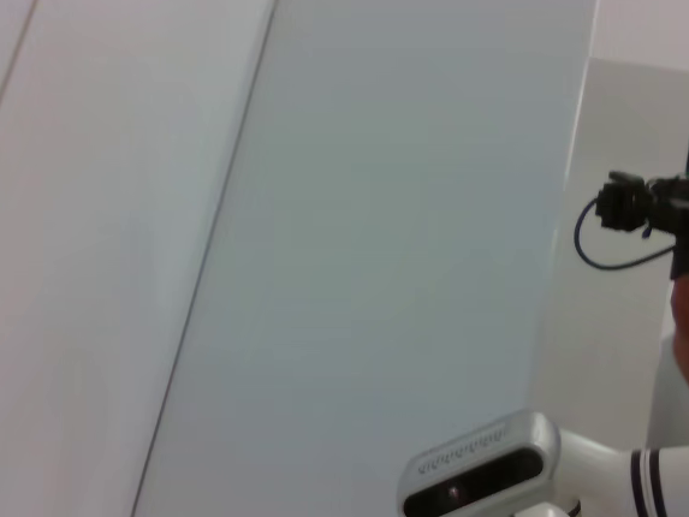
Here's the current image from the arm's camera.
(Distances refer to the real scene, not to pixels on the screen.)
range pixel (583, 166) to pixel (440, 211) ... 134.9cm.
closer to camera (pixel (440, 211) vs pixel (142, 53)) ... Pixel (142, 53).
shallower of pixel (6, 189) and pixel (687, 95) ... Pixel (6, 189).
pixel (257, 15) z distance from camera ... 88.3cm.
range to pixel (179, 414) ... 81.6cm.
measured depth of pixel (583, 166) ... 205.3cm.
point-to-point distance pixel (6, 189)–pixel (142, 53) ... 20.4cm.
